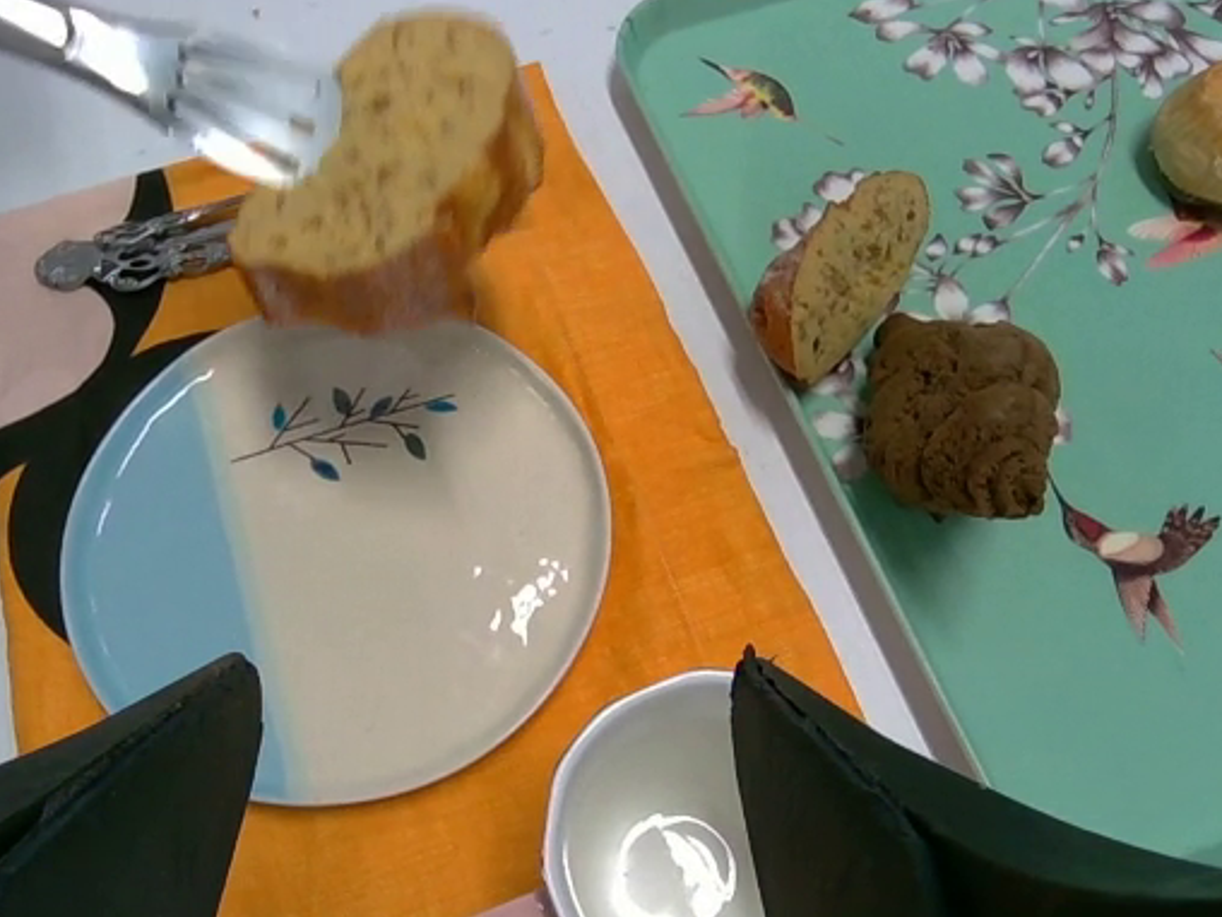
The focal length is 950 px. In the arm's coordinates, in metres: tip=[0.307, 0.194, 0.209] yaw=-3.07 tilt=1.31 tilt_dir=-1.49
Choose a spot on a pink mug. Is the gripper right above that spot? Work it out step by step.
Pink mug: at (648, 896)
Spot straight below the gripper: (521, 848)
Error right in the image ~ 0.041 m
Error up in the image ~ -0.017 m
Image right, in the arm's axes = (cos(yaw), sin(yaw)) = (cos(-3.07), sin(-3.07)) = (-0.997, -0.072)
Image up, in the arm's axes = (-sin(yaw), cos(yaw)) = (0.072, -0.997)
Move = error right * image right + error up * image up = 0.041 * (-0.997, -0.072) + (-0.017) * (0.072, -0.997) = (-0.042, 0.014) m
Goal = tip + move = (0.307, 0.194) + (-0.042, 0.014) = (0.265, 0.208) m
Length of the move = sqrt((-0.042)**2 + 0.014**2) = 0.044 m
Lined up (within 0.02 m)? 0.044 >= 0.02, so no
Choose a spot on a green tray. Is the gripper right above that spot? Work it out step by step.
Green tray: at (1151, 735)
Spot straight below the gripper: (521, 848)
Error right in the image ~ 0.221 m
Error up in the image ~ 0.039 m
Image right, in the arm's axes = (cos(yaw), sin(yaw)) = (cos(-3.07), sin(-3.07)) = (-0.997, -0.072)
Image up, in the arm's axes = (-sin(yaw), cos(yaw)) = (0.072, -0.997)
Move = error right * image right + error up * image up = 0.221 * (-0.997, -0.072) + 0.039 * (0.072, -0.997) = (-0.218, -0.055) m
Goal = tip + move = (0.307, 0.194) + (-0.218, -0.055) = (0.089, 0.139) m
Length of the move = sqrt((-0.218)**2 + (-0.055)**2) = 0.225 m
Lined up (within 0.02 m)? 0.225 >= 0.02, so no
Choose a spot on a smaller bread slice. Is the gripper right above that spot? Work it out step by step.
Smaller bread slice: at (826, 290)
Spot straight below the gripper: (521, 848)
Error right in the image ~ 0.112 m
Error up in the image ~ 0.197 m
Image right, in the arm's axes = (cos(yaw), sin(yaw)) = (cos(-3.07), sin(-3.07)) = (-0.997, -0.072)
Image up, in the arm's axes = (-sin(yaw), cos(yaw)) = (0.072, -0.997)
Move = error right * image right + error up * image up = 0.112 * (-0.997, -0.072) + 0.197 * (0.072, -0.997) = (-0.097, -0.204) m
Goal = tip + move = (0.307, 0.194) + (-0.097, -0.204) = (0.210, -0.010) m
Length of the move = sqrt((-0.097)**2 + (-0.204)**2) = 0.226 m
Lined up (within 0.02 m)? 0.226 >= 0.02, so no
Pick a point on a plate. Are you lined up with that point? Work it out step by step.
Plate: at (359, 513)
Spot straight below the gripper: (521, 848)
Error right in the image ~ -0.065 m
Error up in the image ~ 0.123 m
Image right, in the arm's axes = (cos(yaw), sin(yaw)) = (cos(-3.07), sin(-3.07)) = (-0.997, -0.072)
Image up, in the arm's axes = (-sin(yaw), cos(yaw)) = (0.072, -0.997)
Move = error right * image right + error up * image up = -0.065 * (-0.997, -0.072) + 0.123 * (0.072, -0.997) = (0.074, -0.118) m
Goal = tip + move = (0.307, 0.194) + (0.074, -0.118) = (0.381, 0.076) m
Length of the move = sqrt(0.074**2 + (-0.118)**2) = 0.139 m
Lined up (within 0.02 m)? 0.139 >= 0.02, so no
